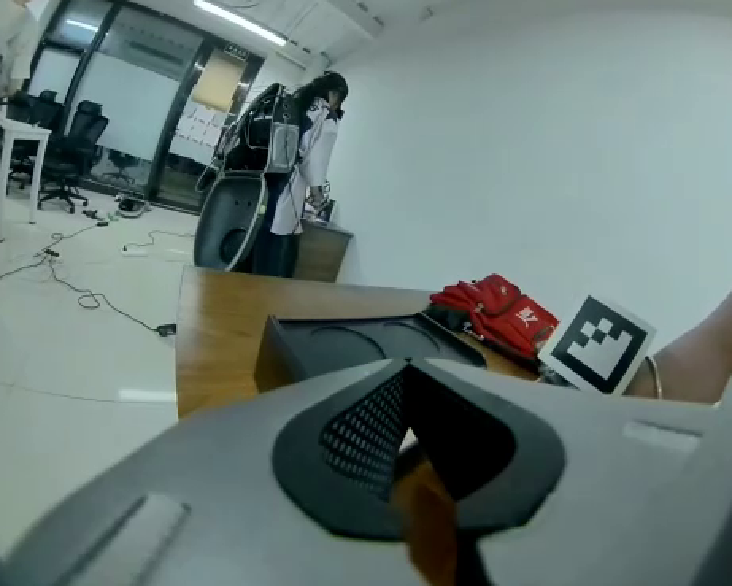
The real-world distance between the spot at pixel (x=227, y=94) and the spot at pixel (x=516, y=56) is approximately 358.4cm.
The real-world distance between the box at (x=346, y=342) and the spot at pixel (x=270, y=375) is approximately 8.1cm.
The real-world distance between the spot at pixel (x=481, y=235) and the spot at pixel (x=562, y=208) is approximately 37.0cm.
The real-world distance between the spot at pixel (x=375, y=61) and the spot at pixel (x=366, y=394) is approximately 267.1cm.
